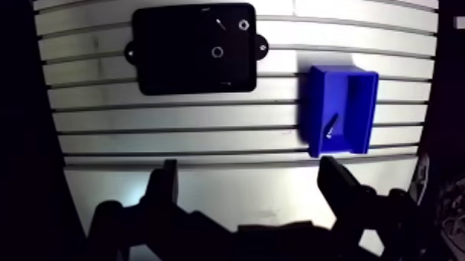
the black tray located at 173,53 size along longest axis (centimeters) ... 24.0
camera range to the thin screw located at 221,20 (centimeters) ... 45.4
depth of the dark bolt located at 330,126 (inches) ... 20.3
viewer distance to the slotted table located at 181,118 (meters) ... 0.532
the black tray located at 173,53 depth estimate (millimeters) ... 480
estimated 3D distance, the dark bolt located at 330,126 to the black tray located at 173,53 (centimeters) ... 31.9
